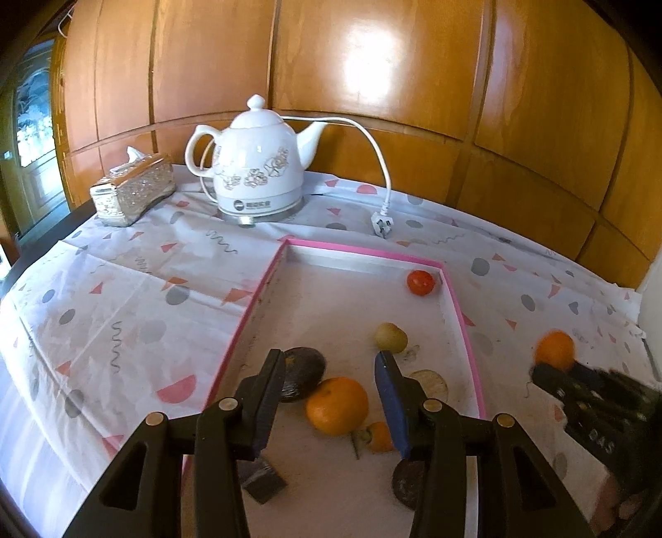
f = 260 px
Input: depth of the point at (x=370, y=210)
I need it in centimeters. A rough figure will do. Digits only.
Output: 43
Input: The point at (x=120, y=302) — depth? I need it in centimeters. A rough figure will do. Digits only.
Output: 23
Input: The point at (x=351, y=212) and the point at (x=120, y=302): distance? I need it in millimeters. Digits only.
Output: 370
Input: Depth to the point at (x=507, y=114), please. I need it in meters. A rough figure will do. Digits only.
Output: 0.29
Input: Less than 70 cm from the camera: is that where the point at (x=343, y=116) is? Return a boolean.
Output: true
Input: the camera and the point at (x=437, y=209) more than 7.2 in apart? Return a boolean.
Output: true
